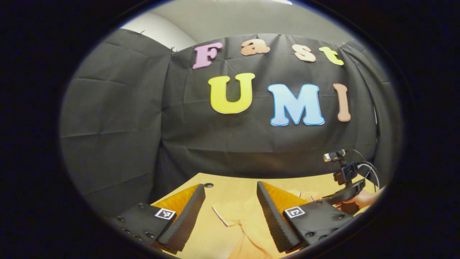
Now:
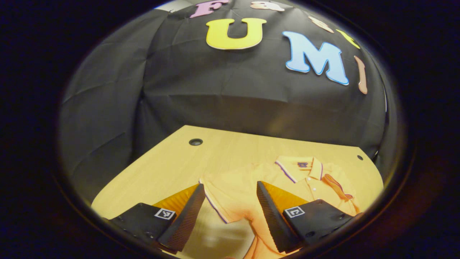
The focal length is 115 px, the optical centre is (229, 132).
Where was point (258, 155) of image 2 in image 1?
[252, 191]
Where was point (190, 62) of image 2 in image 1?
[201, 124]
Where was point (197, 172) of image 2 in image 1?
[213, 202]
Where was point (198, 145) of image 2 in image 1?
[210, 187]
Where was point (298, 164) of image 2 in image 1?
hidden
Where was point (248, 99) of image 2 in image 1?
[245, 152]
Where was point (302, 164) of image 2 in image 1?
hidden
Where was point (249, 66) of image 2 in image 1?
[243, 128]
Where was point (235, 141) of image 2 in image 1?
[237, 183]
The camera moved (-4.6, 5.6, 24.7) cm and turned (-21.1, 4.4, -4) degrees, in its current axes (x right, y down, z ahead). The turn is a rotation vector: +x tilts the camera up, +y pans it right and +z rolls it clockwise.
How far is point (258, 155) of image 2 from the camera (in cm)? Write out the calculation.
In image 1: (252, 191)
Lens distortion: too large to triangulate
Depth by eye ≈ 39.4 cm
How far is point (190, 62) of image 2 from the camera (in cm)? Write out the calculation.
In image 1: (201, 124)
Lens distortion: too large to triangulate
Depth by eye ≈ 49.8 cm
